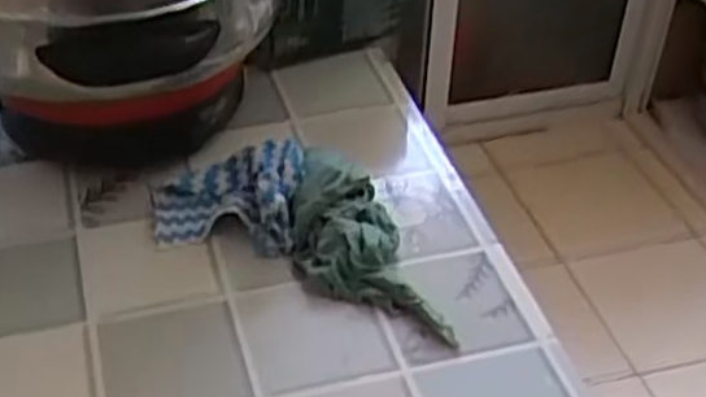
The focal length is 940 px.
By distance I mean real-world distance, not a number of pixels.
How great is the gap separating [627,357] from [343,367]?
126.4 cm

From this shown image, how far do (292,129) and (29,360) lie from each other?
346 mm

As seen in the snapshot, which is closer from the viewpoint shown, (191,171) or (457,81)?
(191,171)

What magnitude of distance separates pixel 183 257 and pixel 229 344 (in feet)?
0.316

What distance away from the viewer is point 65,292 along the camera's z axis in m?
0.747

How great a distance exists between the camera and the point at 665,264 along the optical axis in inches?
77.62

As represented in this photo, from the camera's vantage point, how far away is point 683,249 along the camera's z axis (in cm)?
199.9

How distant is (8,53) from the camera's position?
652 mm

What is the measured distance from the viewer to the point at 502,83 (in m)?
2.319

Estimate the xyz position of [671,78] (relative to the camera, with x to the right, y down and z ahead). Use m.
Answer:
(0.787, -0.296, 2.386)

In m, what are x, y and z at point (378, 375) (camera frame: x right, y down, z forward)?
(0.017, 0.120, 0.635)

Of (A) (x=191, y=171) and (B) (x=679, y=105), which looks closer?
(A) (x=191, y=171)

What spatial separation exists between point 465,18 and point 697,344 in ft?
2.826

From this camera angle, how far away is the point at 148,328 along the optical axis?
65.9 cm

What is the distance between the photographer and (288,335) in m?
0.656

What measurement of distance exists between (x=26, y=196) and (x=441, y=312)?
1.129 feet

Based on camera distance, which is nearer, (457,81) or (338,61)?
(338,61)

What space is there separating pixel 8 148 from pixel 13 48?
0.197 meters

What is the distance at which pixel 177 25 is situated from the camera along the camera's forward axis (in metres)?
0.663

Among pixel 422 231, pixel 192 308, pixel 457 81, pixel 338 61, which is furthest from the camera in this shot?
pixel 457 81

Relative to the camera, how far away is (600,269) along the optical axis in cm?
194.4

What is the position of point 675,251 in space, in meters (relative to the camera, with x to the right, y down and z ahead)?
(0.674, 0.111, 2.002)

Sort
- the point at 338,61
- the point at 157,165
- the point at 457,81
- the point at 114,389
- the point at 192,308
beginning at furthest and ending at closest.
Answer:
the point at 457,81
the point at 338,61
the point at 157,165
the point at 192,308
the point at 114,389
